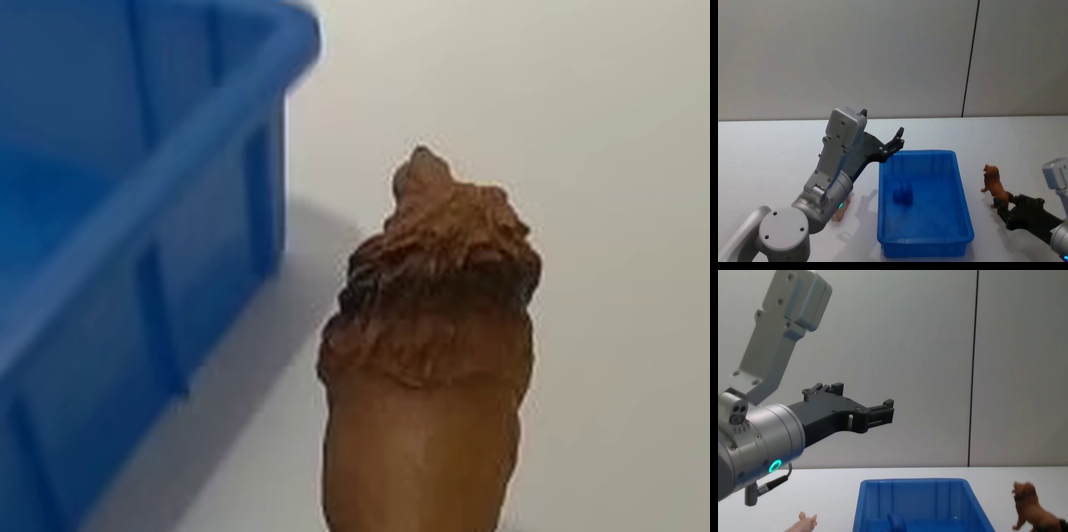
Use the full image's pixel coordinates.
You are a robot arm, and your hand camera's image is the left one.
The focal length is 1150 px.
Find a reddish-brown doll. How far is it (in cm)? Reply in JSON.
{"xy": [432, 364], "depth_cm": 17.1}
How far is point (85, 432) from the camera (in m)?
0.240
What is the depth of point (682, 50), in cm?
39.2
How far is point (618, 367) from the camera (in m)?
0.292
